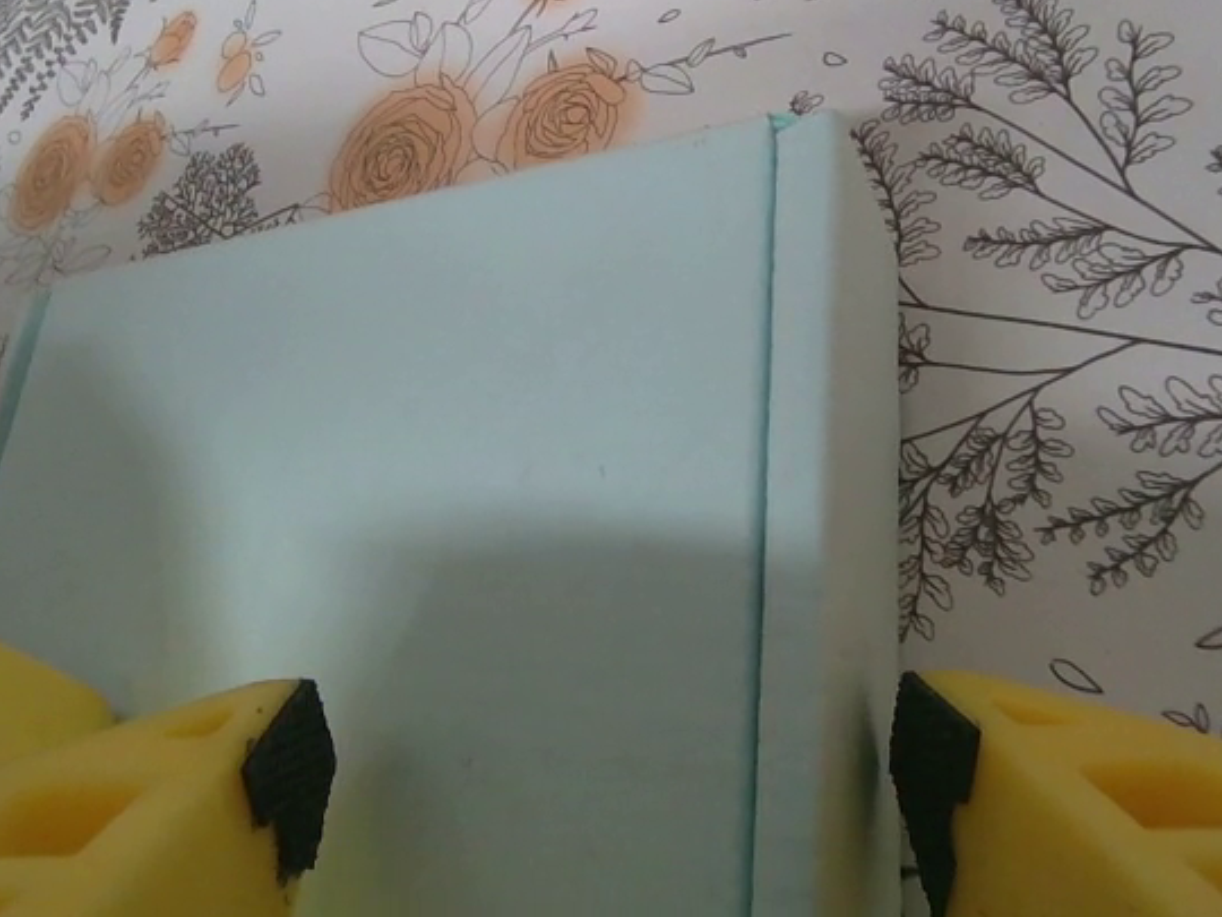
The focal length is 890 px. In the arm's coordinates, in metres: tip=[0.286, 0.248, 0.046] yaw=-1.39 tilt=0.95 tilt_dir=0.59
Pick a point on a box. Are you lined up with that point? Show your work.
Box: at (437, 517)
Going straight down, the gripper lands at: (612, 716)
Gap right in the picture ≈ -0.022 m
Gap up in the picture ≈ 0.023 m
Picture right, in the arm's axes = (cos(yaw), sin(yaw)) = (cos(-1.39), sin(-1.39)) = (0.180, -0.984)
Picture up, in the arm's axes = (-sin(yaw), cos(yaw)) = (0.984, 0.180)
Move = gap right × picture right + gap up × picture up = -0.022 × (0.180, -0.984) + 0.023 × (0.984, 0.180) = (0.019, 0.026) m
Goal = tip + move = (0.286, 0.248) + (0.019, 0.026) = (0.305, 0.274) m
Length of the move = √(0.019² + 0.026²) = 0.032 m
Lined up (within 0.02 m)? 0.032 ≥ 0.02, so no
